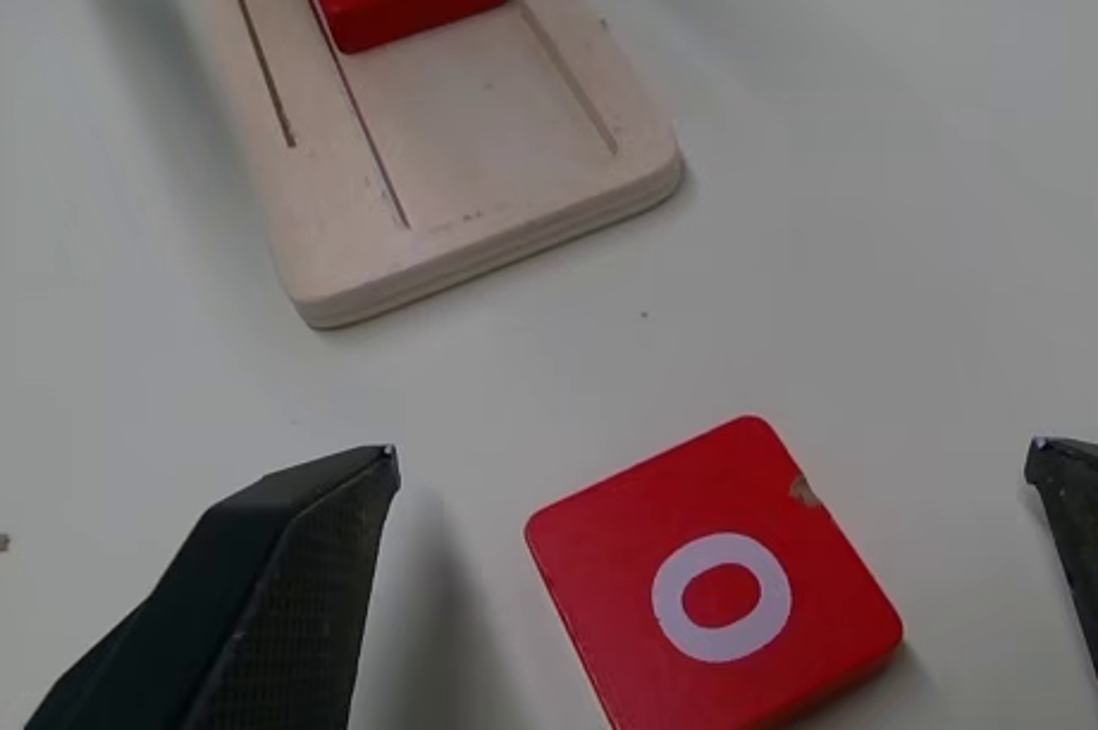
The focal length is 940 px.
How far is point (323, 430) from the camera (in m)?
0.133
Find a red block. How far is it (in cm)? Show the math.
Position in the image: (717, 602)
Endpoints: (650, 462), (781, 724)
Size in pixels = √((781 − 650)² + (724 − 462)²) = 293 px
True size ≈ 3.3 cm
Distance = focal length × true size / size in pixels = 940 × 3.3 / 293 = 10.6 cm
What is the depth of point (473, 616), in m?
0.115
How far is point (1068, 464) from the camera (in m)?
0.096
